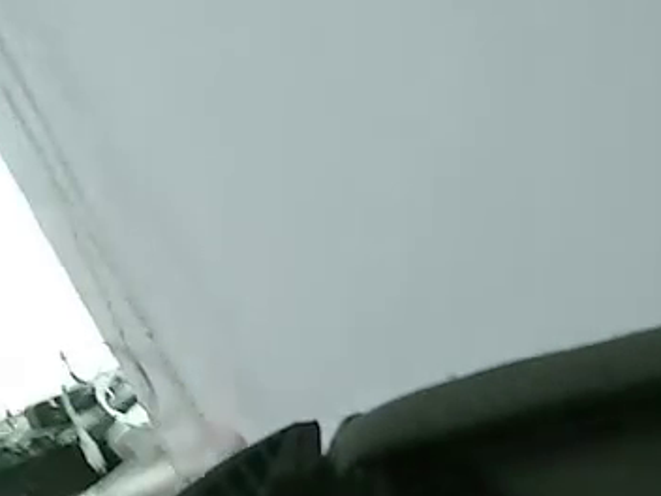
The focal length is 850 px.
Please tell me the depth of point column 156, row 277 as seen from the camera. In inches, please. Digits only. 24.5
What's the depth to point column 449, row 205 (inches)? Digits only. 22.0
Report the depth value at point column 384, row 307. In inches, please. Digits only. 22.9
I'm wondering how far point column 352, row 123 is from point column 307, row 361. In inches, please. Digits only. 6.7
